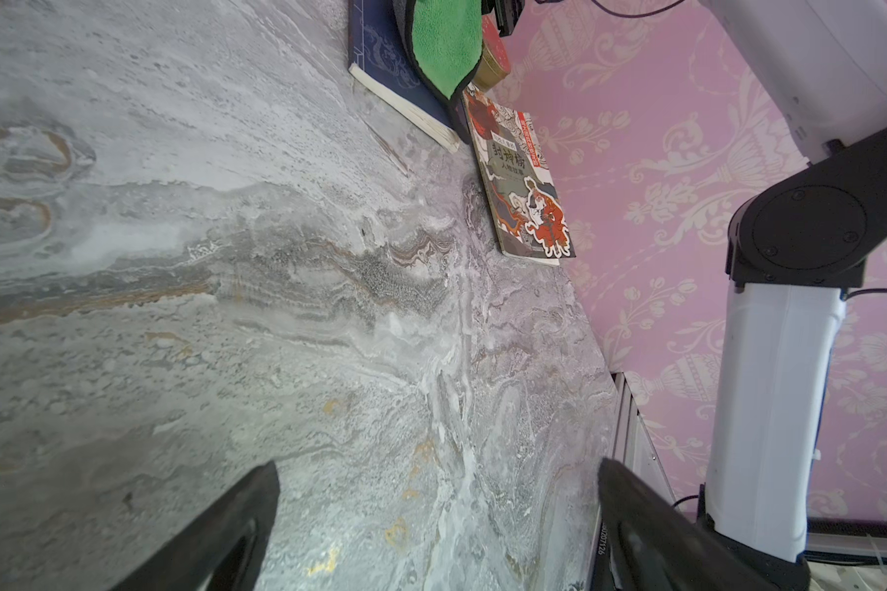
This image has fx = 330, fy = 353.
left or right to line up w/ the illustrated red-and-white book at (524, 189)? Answer in a sentence.
To bring the tool in line with the illustrated red-and-white book at (524, 189), nudge it right.
Is the illustrated red-and-white book at (524, 189) still farther away than 17 centimeters along the line the tool tip is pointing?
yes
